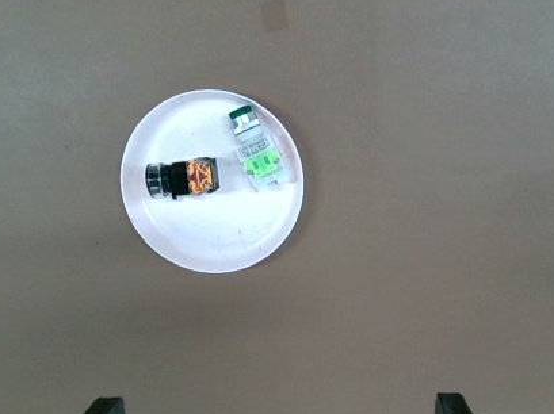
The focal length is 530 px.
Q1. Which horizontal way, in image terms, does the pink plate at 211,250 need to be moved to align with the gripper?
A1. right

Q2. Tell me if the orange switch is on the right or left side of the gripper as shown in the photo.
A2. left

Q3. If the robot picked up the pink plate at 211,250 and carried it over to the orange switch, would it move up or down in the image?
A3. up

